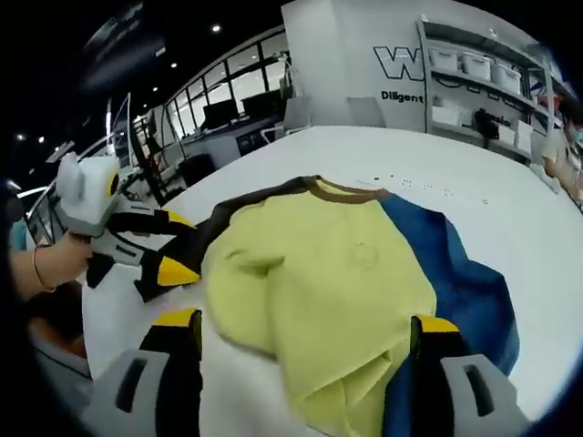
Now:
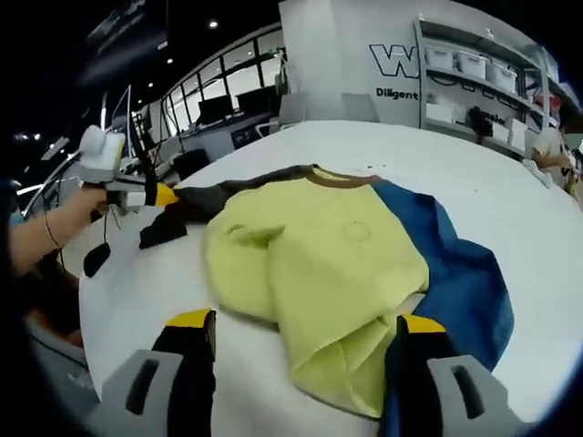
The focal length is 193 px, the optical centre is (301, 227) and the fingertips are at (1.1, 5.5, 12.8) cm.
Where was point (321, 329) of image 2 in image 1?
[323, 367]
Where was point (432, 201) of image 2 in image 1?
[441, 219]
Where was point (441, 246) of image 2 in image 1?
[450, 270]
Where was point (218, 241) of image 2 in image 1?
[219, 266]
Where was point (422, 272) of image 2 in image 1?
[429, 301]
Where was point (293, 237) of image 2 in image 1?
[297, 261]
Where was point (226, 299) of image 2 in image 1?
[227, 330]
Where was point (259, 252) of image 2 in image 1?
[259, 281]
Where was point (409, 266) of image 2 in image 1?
[416, 294]
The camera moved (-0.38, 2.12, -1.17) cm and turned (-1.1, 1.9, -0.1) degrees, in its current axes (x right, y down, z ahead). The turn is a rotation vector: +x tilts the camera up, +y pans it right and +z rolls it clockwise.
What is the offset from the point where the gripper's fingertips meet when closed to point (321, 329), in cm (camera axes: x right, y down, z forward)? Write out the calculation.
In image 1: (323, 367)
Lens distortion: too large to triangulate
Estimated depth ≈ 10.4 cm
Right of the camera ≈ 1.2 cm
Down from the camera ≈ 6.1 cm
From the fingertips = (right, down, depth) - fingertips = (1.2, 6.1, 10.4) - (1.1, 5.5, 12.8) = (0.1, 0.6, -2.4) cm
Between the fingers? yes
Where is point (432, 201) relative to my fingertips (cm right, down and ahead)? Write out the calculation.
In image 1: (441, 219)
Lens distortion: too large to triangulate
Estimated depth ≈ 20.8 cm
Right of the camera ≈ 17.0 cm
Down from the camera ≈ -3.4 cm
From the fingertips = (right, down, depth) - fingertips = (17.0, -3.4, 20.8) - (1.1, 5.5, 12.8) = (15.9, -8.9, 8.0) cm
Between the fingers? no
